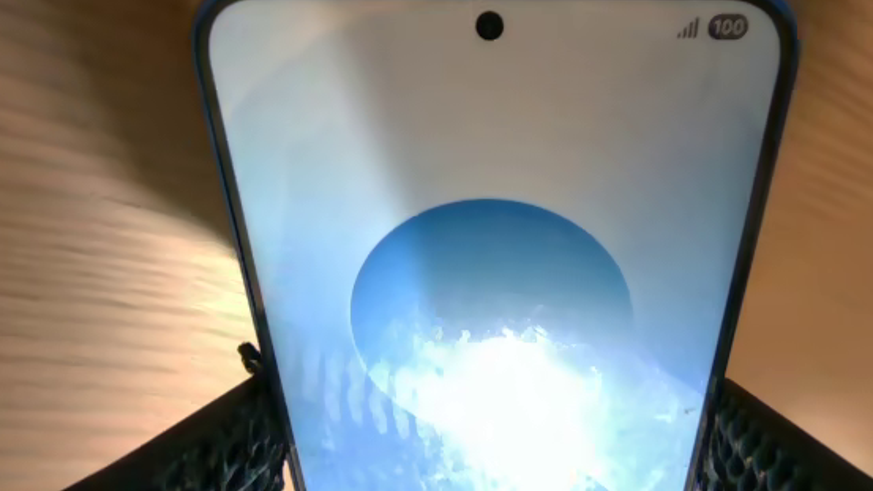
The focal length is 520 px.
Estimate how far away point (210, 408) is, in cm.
7.6
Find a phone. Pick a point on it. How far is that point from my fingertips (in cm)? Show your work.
Where the fingertips would meet: pixel (493, 404), depth ≈ 9.5 cm
Phone: pixel (496, 138), depth ≈ 6.8 cm
Forward = object depth − fingertip depth = 6.8 − 9.5 = -2.7 cm
Right of the fingertips ≈ 0.1 cm
Down from the fingertips ≈ -4.5 cm
Straight-line distance = √(forward² + right² + down²) = √((-2.7)² + 0.1² + (-4.5)²) = 5.2 cm
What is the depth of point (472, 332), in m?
0.079
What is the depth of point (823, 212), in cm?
13.2
